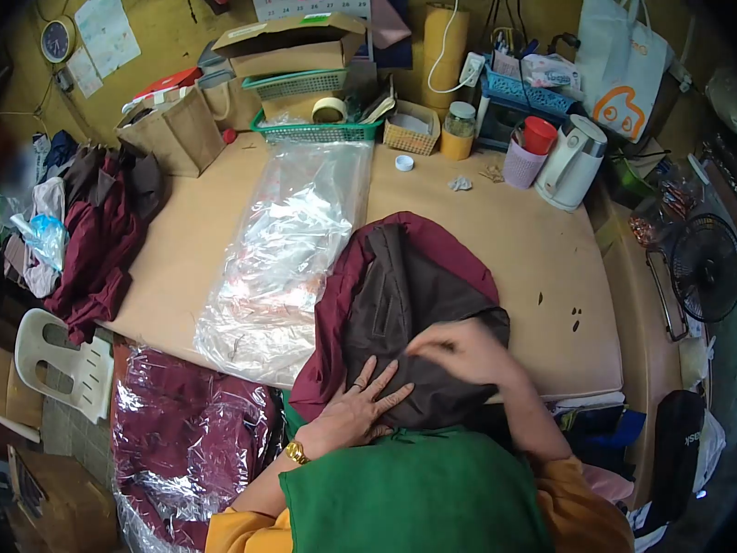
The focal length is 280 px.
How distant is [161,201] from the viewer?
58.5 centimetres

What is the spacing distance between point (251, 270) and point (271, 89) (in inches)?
16.56

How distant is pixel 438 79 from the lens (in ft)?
1.85

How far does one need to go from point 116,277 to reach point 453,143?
864 millimetres

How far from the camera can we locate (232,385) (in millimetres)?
492

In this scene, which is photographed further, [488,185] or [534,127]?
[488,185]

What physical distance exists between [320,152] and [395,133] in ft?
0.60

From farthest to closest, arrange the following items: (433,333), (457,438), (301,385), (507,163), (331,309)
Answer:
(507,163), (331,309), (301,385), (433,333), (457,438)

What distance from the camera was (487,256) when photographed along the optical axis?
0.51 meters

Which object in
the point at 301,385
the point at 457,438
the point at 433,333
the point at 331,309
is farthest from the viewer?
the point at 331,309

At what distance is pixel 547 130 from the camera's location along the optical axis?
18.29 inches

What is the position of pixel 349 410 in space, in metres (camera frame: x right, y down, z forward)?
(-0.024, 0.177, 0.346)

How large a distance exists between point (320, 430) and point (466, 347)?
0.20 m

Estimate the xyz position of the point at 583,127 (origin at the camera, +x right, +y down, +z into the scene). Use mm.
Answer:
(460, -317, 407)

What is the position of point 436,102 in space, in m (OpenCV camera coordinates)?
(0.184, -0.464, 0.639)

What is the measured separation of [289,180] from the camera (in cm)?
58.3

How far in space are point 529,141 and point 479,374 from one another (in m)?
0.49

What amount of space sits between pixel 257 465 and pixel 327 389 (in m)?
0.22

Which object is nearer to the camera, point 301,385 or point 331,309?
point 301,385

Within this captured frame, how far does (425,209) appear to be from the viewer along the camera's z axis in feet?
1.84

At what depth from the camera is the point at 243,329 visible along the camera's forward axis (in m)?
0.46

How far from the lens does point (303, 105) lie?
0.59 metres
